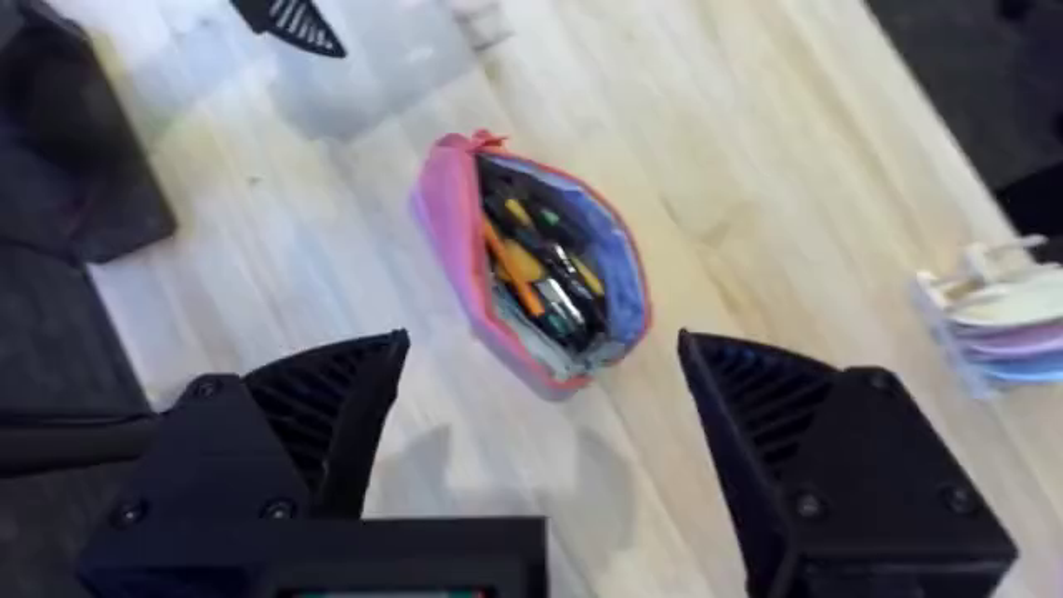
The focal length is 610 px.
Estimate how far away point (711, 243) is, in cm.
55.2
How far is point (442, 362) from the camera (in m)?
0.494
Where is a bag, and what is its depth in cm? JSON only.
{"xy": [467, 163], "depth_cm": 43.4}
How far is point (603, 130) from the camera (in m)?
0.560
